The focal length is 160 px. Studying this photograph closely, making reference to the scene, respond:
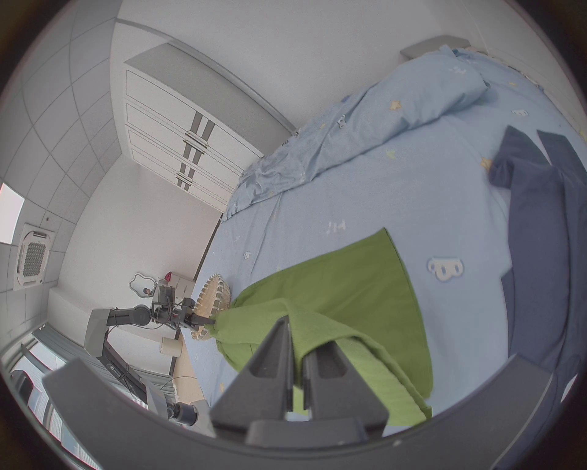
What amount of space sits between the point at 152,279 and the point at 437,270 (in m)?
3.808

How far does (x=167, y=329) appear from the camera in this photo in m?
2.480

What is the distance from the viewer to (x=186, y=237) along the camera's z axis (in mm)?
2875

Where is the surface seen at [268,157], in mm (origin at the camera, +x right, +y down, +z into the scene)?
(-165, -536, 1012)

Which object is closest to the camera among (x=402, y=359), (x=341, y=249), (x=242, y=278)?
(x=402, y=359)

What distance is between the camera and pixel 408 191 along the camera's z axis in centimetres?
25.2

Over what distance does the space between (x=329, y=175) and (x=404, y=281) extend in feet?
1.216

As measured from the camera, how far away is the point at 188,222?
9.543ft

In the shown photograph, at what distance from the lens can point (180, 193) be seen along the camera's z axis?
2.717 m

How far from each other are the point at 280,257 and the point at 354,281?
24.6 cm

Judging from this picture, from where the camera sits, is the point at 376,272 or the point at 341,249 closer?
the point at 376,272

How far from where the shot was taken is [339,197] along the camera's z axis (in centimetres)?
38.8

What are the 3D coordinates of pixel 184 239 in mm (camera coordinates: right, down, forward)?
(-2207, 72, 2850)

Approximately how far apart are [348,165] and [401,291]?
1.180 ft

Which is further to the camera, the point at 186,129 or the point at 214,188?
the point at 214,188

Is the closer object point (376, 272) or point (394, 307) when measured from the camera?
point (394, 307)

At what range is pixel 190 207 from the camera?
2.907 metres

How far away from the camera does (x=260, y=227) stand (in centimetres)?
65.5

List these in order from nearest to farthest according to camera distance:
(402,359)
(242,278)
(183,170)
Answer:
(402,359), (242,278), (183,170)

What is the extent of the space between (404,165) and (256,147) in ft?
3.832

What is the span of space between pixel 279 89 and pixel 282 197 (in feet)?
3.909

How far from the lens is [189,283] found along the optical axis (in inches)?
111.92

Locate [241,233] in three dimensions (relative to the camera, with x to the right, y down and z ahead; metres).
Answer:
(-0.268, -0.012, 0.804)
